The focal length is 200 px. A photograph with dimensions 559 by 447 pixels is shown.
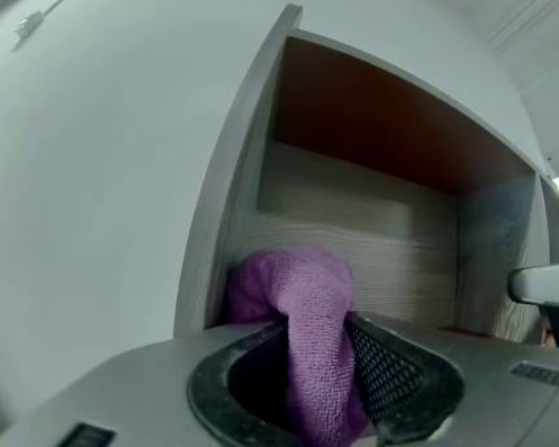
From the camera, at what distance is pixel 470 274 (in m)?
0.194

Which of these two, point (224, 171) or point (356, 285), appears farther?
point (356, 285)

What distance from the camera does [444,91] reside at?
282 mm

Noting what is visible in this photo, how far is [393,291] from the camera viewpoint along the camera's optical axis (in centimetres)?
20.9

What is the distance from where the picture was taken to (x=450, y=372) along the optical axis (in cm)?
3.2

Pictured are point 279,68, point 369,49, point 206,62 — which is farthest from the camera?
point 369,49

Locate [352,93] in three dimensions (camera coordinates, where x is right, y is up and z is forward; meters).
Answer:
(0.053, 0.101, 0.126)

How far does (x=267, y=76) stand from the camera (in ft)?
0.284

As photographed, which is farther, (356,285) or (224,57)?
(224,57)

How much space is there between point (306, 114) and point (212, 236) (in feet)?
0.488

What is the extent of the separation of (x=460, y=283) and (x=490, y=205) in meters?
0.125

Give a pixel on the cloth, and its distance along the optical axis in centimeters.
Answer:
(303, 296), 8.2 centimeters

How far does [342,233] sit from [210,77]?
0.278m

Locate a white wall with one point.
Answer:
[72,164]

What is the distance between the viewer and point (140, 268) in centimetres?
20.3

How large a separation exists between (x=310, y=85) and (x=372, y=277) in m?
0.207

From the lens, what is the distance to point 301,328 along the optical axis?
80 millimetres

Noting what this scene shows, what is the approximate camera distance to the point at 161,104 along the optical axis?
228mm

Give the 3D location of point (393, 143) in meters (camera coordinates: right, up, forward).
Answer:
(0.114, 0.083, 0.170)
